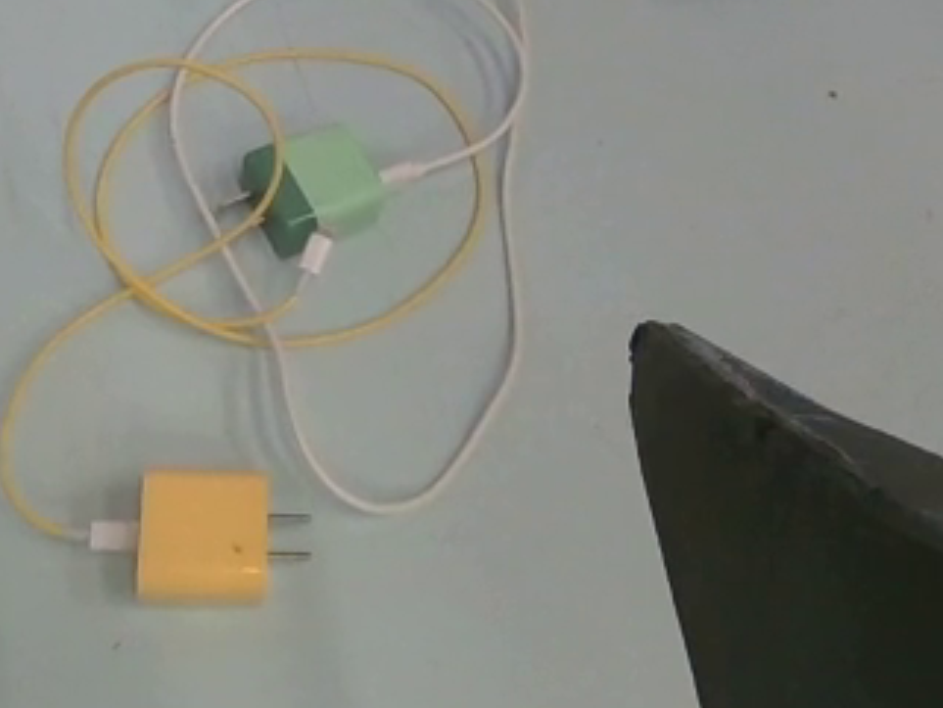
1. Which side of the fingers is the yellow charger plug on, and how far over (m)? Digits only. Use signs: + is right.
-0.032
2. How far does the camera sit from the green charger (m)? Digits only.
0.442
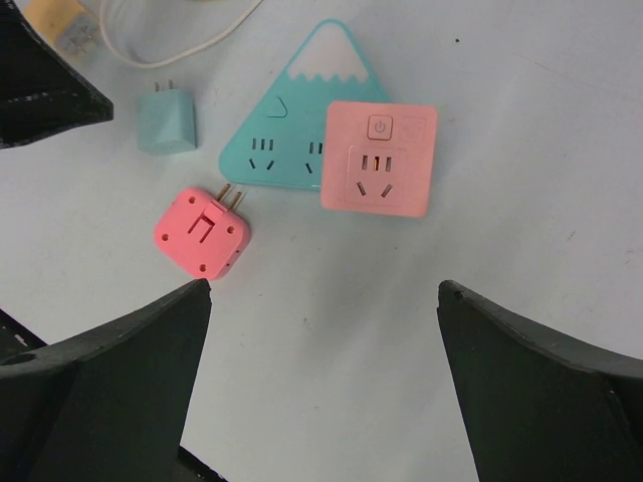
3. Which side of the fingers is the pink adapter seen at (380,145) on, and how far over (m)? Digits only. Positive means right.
0.030
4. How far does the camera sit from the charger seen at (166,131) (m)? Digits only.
0.300
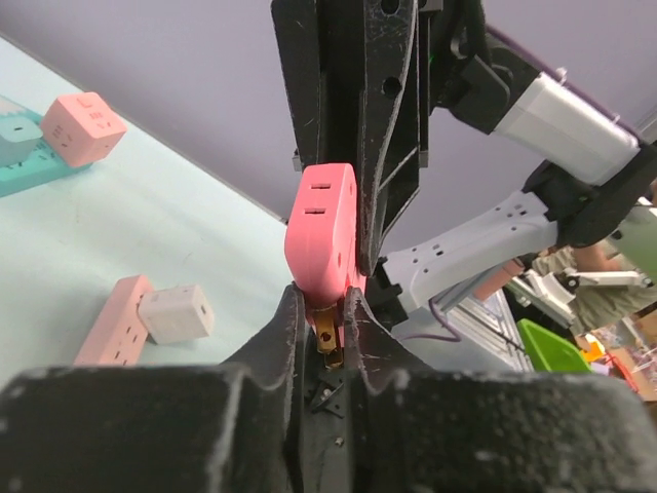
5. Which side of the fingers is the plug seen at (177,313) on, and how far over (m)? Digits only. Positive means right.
-0.148
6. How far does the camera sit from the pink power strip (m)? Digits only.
0.348
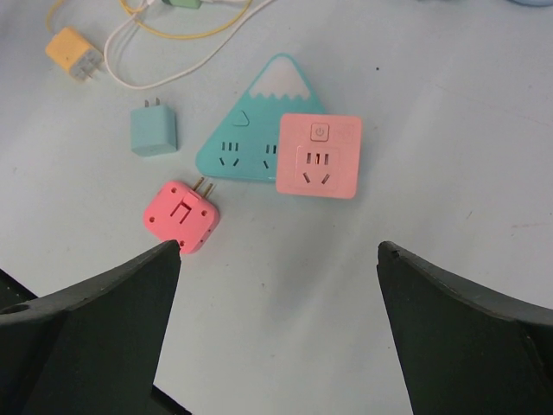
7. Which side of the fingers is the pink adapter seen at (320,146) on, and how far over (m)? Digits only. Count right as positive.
0.030
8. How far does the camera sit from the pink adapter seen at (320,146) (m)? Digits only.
0.243
